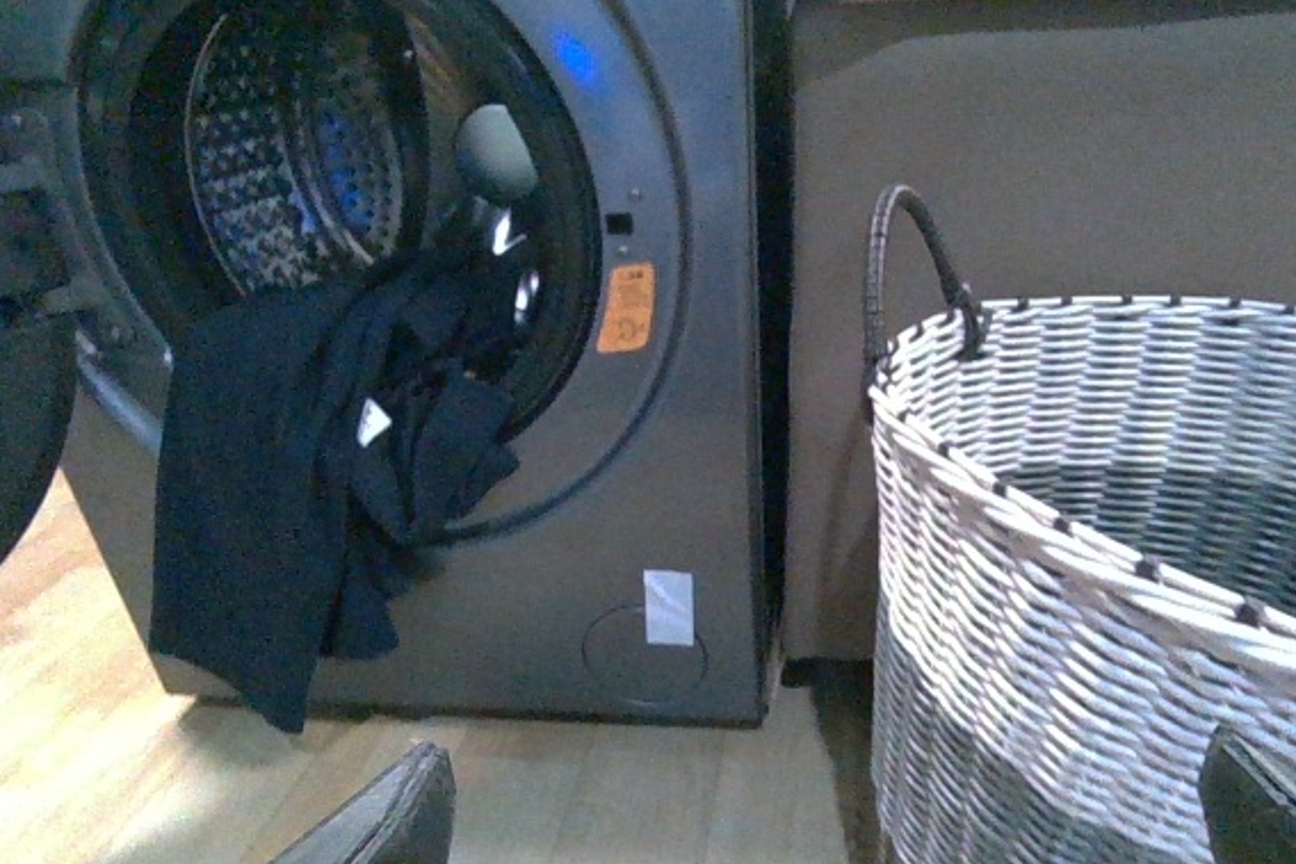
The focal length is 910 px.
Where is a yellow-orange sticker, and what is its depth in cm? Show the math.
Position in the image: (626, 331)
Edge pixels: (623, 352), (632, 266)
Size in pixels = √((632 - 623)² + (352 - 266)²) = 86 px
Real size ≈ 5.8 cm
Depth = focal length × real size / size in pixels = 910 × 5.8 / 86 = 61.4 cm
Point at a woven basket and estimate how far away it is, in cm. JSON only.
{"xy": [1173, 514], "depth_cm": 63.2}
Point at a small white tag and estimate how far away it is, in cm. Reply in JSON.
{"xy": [667, 589], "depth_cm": 71.1}
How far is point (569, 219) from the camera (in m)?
0.597
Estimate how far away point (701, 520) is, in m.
0.681
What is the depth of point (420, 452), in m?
0.649
